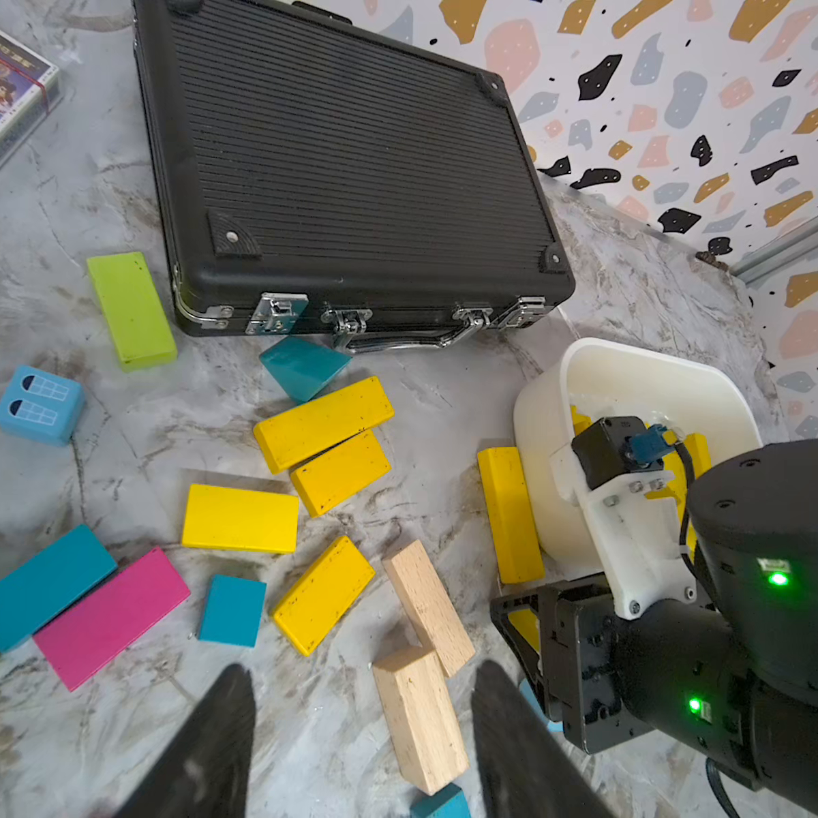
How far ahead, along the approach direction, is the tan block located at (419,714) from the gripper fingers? about 9.1 cm
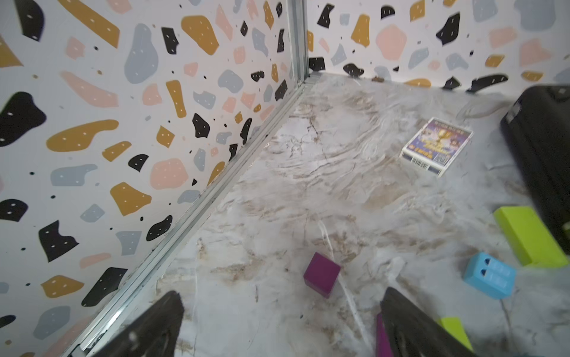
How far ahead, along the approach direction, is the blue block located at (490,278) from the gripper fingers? about 7.0 cm
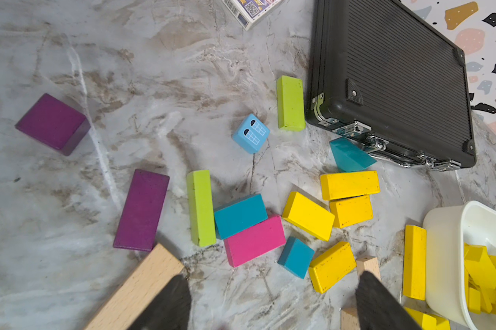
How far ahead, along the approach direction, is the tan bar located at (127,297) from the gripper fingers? about 6.1 cm
